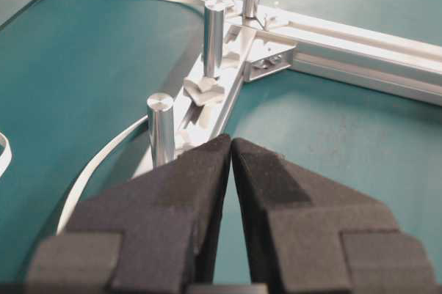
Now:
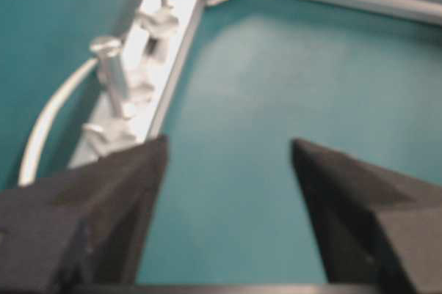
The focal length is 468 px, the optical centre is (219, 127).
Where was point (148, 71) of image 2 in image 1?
[189, 135]
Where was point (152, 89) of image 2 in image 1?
hidden
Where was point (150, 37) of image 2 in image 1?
[193, 104]
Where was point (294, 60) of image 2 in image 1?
[328, 135]
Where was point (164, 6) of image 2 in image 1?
[207, 76]
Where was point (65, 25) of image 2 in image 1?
[110, 91]
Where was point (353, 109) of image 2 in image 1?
[387, 185]
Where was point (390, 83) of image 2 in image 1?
[423, 163]
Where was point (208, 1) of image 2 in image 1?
[247, 77]
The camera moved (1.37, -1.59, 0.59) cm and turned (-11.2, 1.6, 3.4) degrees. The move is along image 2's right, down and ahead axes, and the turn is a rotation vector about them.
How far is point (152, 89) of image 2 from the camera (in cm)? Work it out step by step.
Same point in image 1: hidden, so can't triangulate
Depth by eye ≈ 24.5 cm
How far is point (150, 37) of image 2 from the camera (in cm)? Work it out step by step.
Same point in image 1: (193, 104)
Lens distortion: small
Corrected for the turn = (193, 104) rotated by (11.2, -1.6, -3.4) degrees = (175, 12)
Parallax in x = 175 - 150 = 25 px
Pixels from centre = 175 - 219 = -44 px
Depth = (focal length · move right - pixels from centre · move ahead) / parallax = (468 · 1.37 - (-44) · 0.59) / 25 = (641.16 - (-25.96)) / 25 = 667.12 / 25 = 26.7 cm
